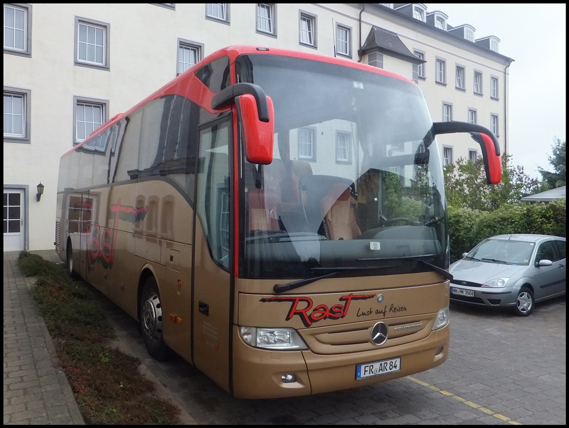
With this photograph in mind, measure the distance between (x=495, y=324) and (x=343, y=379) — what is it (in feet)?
19.8

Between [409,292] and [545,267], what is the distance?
737 centimetres

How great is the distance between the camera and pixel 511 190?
59.5 ft

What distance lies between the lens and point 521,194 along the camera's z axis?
19125 mm

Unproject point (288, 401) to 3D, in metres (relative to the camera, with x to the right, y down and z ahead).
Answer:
(0.04, 1.90, 5.23)

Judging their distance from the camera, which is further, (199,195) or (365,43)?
(365,43)

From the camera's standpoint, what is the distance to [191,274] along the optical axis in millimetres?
5230

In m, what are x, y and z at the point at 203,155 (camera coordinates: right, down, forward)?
(-0.80, -0.58, 5.09)

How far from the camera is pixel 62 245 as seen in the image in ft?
45.1

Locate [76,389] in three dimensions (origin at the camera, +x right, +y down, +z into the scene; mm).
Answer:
(-2035, 1724, 5051)

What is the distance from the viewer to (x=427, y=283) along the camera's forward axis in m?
5.00

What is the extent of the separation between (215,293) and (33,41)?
65.8 feet

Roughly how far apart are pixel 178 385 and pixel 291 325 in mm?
2153

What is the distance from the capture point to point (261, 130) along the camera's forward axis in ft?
12.0

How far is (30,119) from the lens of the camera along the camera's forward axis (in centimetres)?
2080

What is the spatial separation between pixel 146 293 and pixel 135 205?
1282 millimetres

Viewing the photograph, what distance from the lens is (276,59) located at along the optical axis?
15.2 feet

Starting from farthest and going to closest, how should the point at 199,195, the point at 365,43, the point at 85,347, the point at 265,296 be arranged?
the point at 365,43, the point at 85,347, the point at 199,195, the point at 265,296

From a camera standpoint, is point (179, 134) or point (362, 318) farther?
point (179, 134)

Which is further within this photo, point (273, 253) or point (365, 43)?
point (365, 43)

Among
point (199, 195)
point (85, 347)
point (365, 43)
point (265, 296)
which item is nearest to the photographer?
point (265, 296)

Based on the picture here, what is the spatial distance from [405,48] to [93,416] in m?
31.5

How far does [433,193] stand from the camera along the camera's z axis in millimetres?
5176
